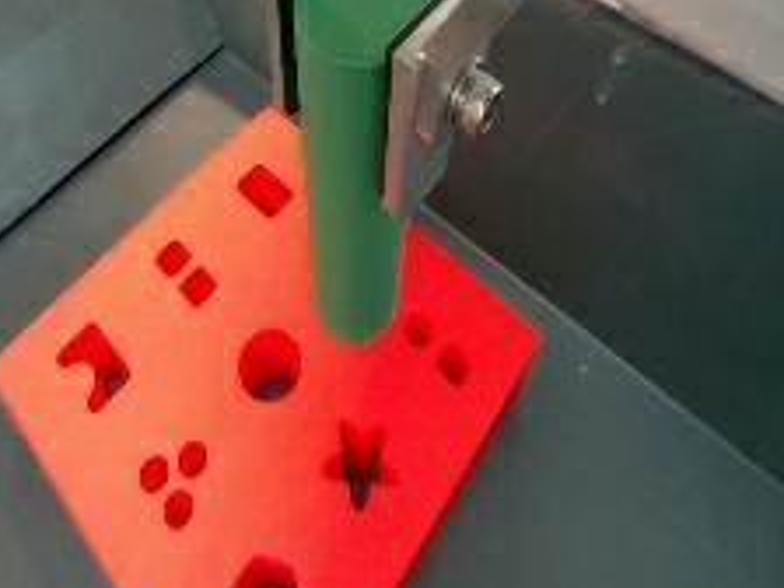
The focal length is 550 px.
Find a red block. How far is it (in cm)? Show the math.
Position in the image: (187, 404)
Edge pixels: (85, 273), (412, 558)
Size in the image = sqrt((412 - 85)^2 + (558 - 273)^2) = 434 px
Actual size ≈ 22.9 cm
Depth = focal length * actual size / size in the image = 550 * 22.9 / 434 = 29.0 cm
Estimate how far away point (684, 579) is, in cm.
30.2
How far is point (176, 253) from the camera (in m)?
0.355
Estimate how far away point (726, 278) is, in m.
0.307
